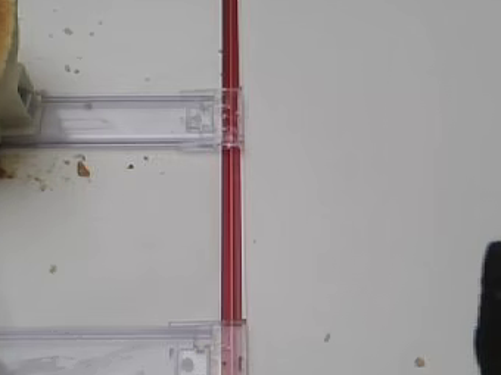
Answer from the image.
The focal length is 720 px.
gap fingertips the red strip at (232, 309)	23.3 cm
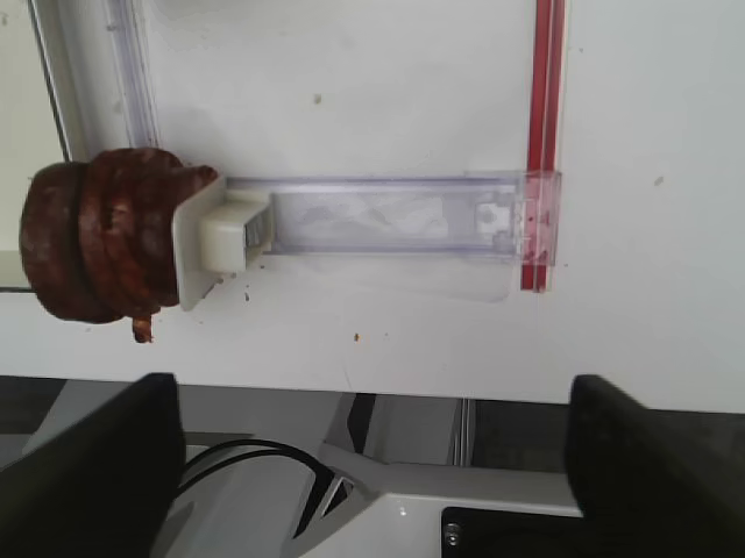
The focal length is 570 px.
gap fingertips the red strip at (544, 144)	14.4 cm
